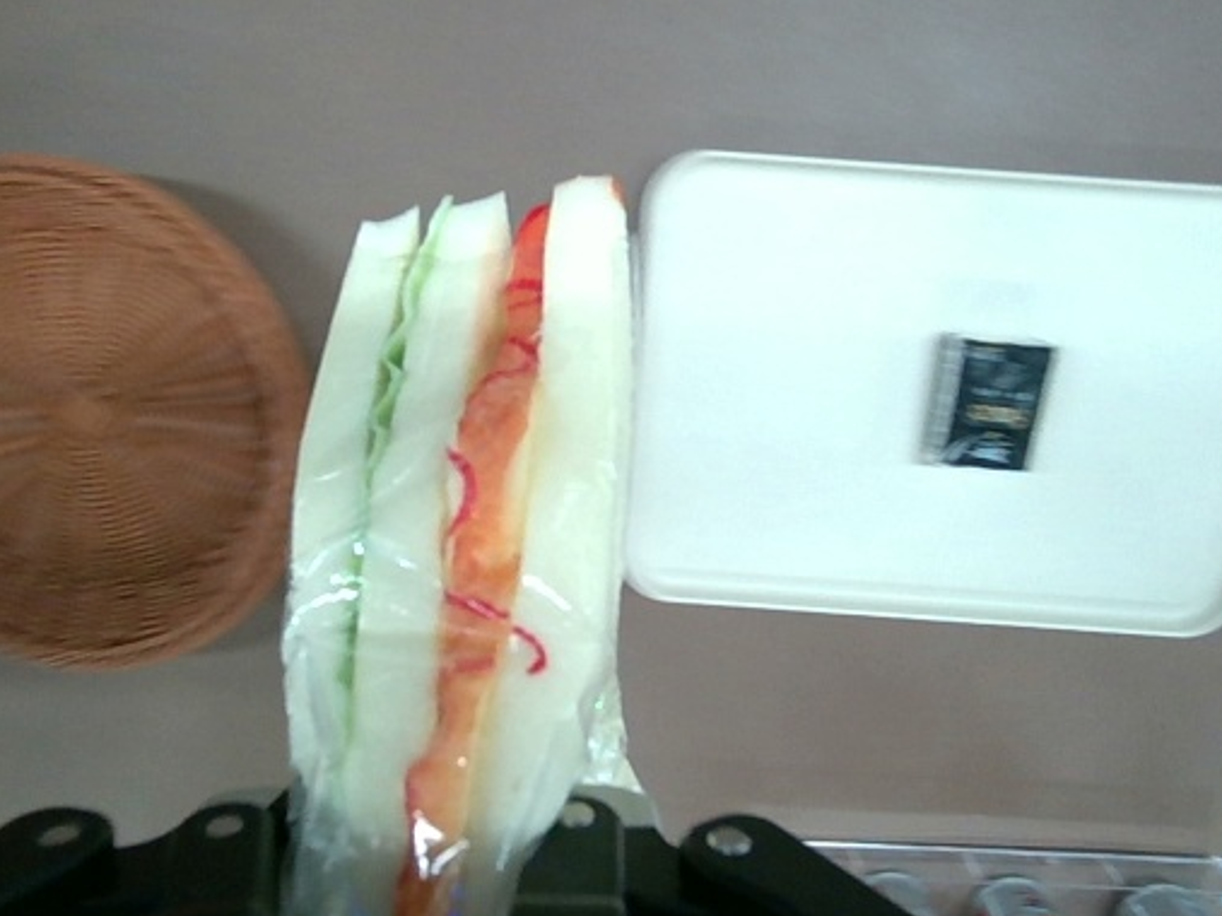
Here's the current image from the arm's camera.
Q: What width must the gripper clear to close on the small dark packet in m? Answer in JSON.
A: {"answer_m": 0.064}
Q: dist the sandwich @ (468, 543) to the round reddish-brown basket @ (34, 410) in m? Answer in JSON.
A: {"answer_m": 0.525}
Q: Out of the sandwich and the cream tray, which is closer in? Answer in JSON.
A: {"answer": "sandwich"}
